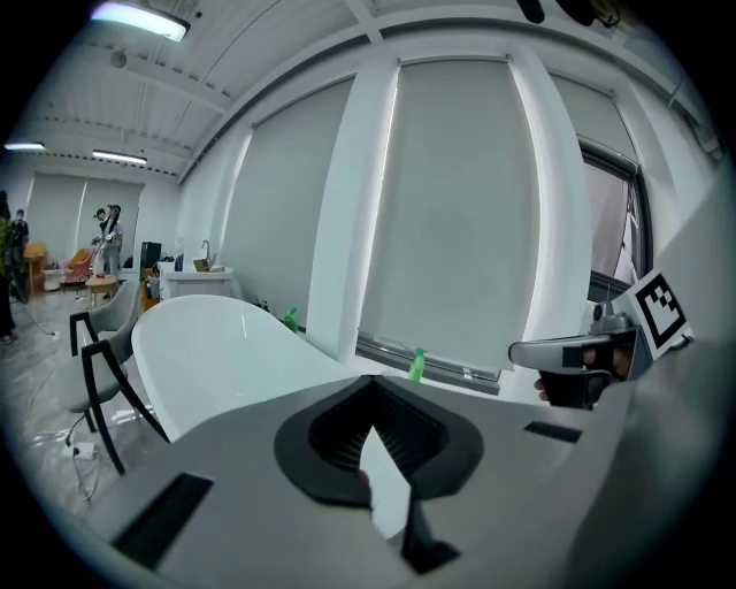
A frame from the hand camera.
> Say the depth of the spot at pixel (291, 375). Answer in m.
0.762 metres.
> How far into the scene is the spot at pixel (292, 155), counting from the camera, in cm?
105.4 centimetres.
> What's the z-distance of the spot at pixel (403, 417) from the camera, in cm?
7.4 centimetres.
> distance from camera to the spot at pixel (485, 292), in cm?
64.8 centimetres.
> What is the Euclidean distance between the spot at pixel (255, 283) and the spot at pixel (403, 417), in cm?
148.6 centimetres.
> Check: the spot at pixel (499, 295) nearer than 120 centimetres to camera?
Yes.
